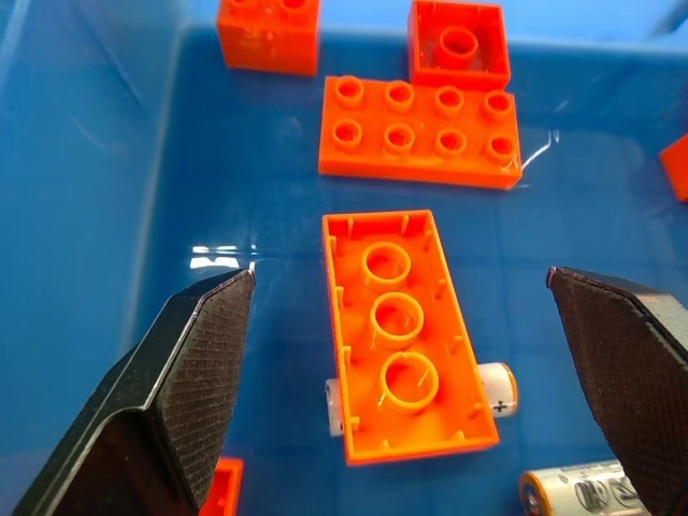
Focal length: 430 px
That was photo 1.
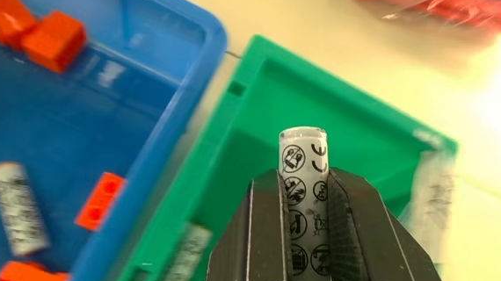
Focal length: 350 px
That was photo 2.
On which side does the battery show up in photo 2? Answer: left
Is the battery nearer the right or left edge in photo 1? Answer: right
